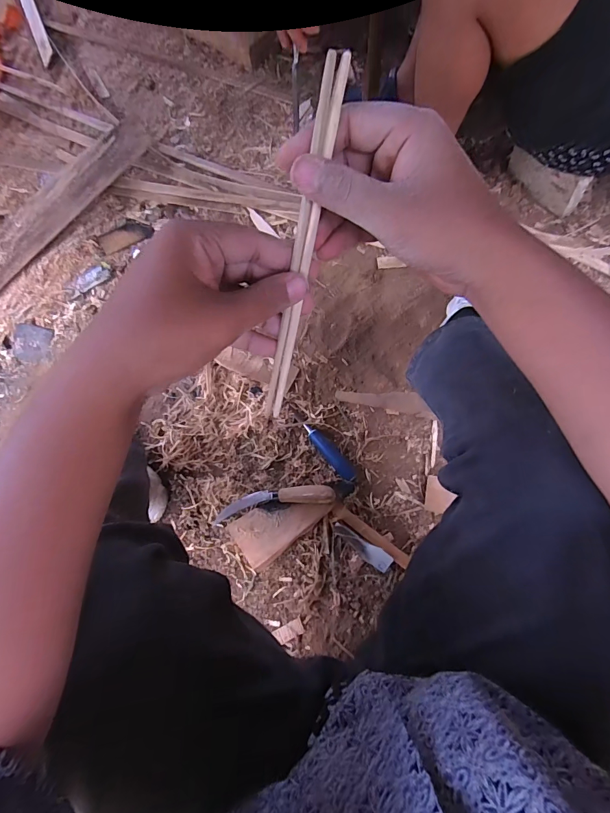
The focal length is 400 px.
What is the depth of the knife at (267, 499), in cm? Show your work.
Opposite edges: (216, 516), (335, 493)
Real size across the view ≈ 19.6 cm
Size in pixels = √((335 − 216)² + (516 − 493)²) = 121 px
Depth = focal length × real size ÷ size in pixels = 400 × 19.6 ÷ 121 = 64.8 cm
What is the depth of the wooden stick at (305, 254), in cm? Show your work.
Opposite edges: (343, 50), (271, 415)
Real size across the view ≈ 23.4 cm
Size in pixels = √((343 − 271)² + (415 − 50)²) = 372 px
Depth = focal length × real size ÷ size in pixels = 400 × 23.4 ÷ 372 = 25.2 cm
